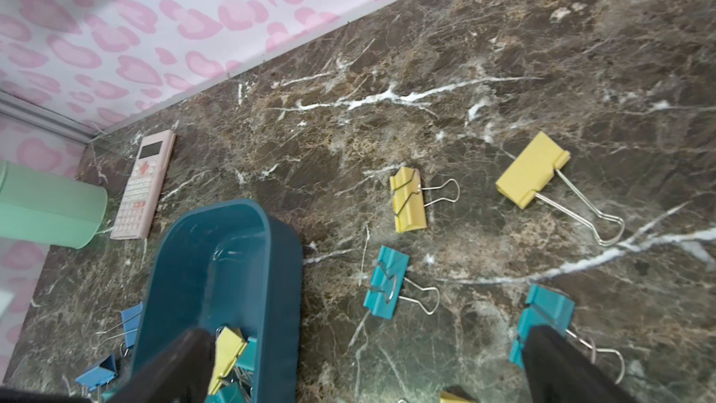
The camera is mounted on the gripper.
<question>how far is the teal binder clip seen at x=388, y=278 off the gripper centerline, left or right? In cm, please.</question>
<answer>1.9 cm to the right</answer>
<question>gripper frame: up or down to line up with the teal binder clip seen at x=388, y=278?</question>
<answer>down</answer>
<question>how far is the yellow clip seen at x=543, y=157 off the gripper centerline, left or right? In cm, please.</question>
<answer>13.4 cm to the right</answer>
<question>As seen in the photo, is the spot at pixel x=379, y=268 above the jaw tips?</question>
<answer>yes</answer>
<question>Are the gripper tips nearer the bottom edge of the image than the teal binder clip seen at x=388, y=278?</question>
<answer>yes</answer>
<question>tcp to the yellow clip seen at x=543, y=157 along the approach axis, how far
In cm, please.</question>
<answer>about 16.0 cm</answer>
